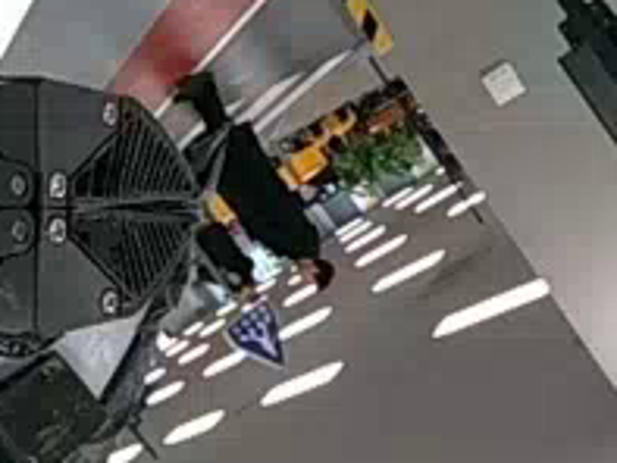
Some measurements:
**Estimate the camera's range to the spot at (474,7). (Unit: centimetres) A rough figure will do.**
231 centimetres.

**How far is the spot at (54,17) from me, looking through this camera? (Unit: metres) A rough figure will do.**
2.65 metres.

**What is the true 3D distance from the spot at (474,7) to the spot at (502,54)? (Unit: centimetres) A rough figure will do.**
19 centimetres.

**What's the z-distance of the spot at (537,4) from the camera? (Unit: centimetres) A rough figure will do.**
218 centimetres.

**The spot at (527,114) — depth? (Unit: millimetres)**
2369 millimetres.

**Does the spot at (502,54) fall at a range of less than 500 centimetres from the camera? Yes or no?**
Yes.

